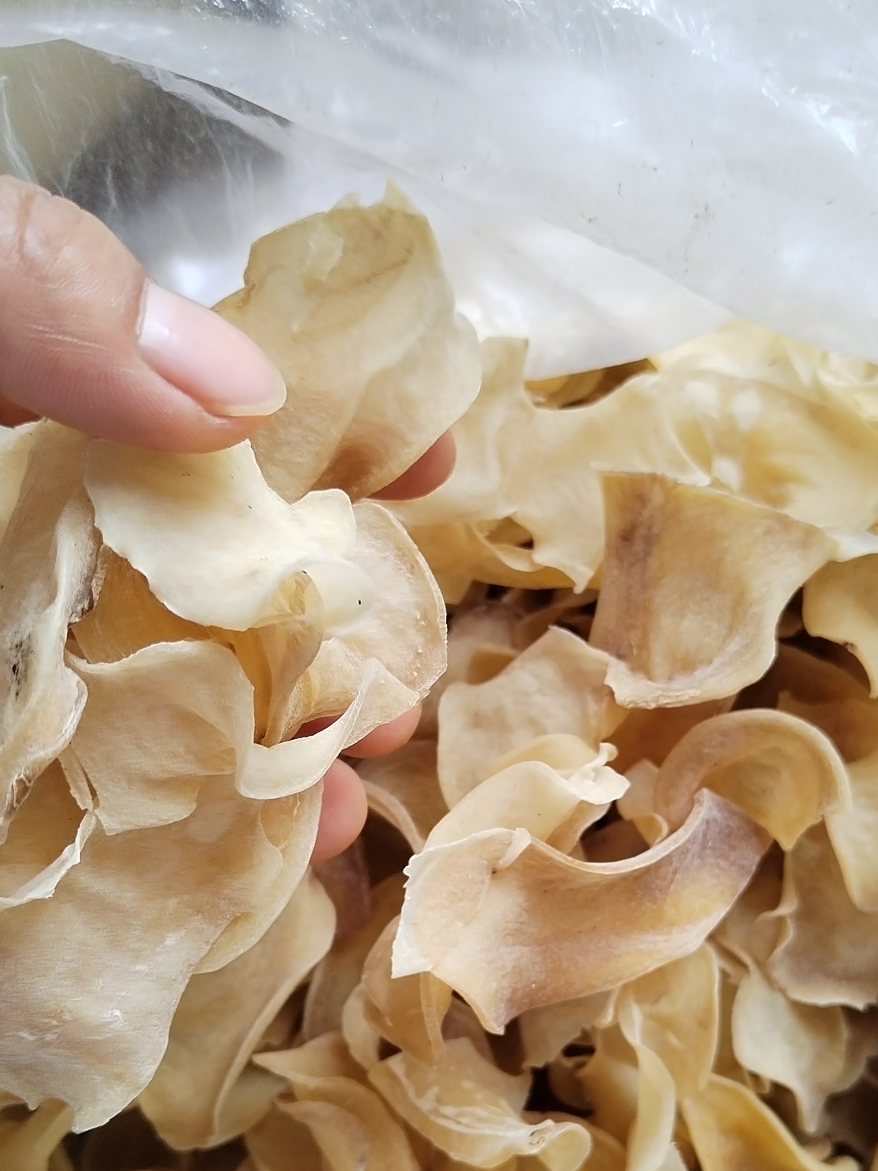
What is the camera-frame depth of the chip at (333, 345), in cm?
19.8
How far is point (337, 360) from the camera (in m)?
0.191
